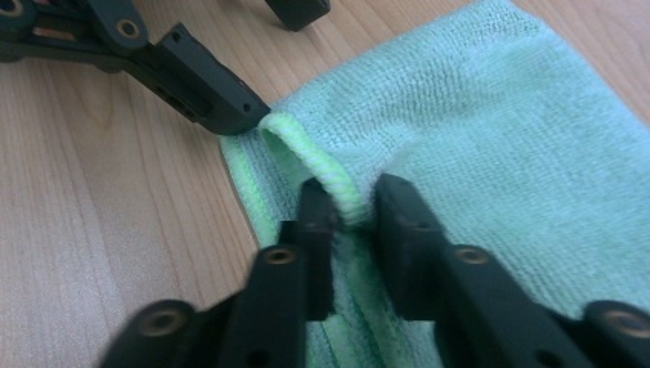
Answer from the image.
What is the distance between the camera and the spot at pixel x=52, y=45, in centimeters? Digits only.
7.8
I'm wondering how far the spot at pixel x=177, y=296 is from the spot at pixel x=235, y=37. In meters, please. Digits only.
0.113
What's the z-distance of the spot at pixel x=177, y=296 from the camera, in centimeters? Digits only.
10.6
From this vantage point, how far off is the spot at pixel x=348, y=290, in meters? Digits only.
0.089
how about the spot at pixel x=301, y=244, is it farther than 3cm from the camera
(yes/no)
Yes
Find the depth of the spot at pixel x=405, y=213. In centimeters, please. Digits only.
7.4
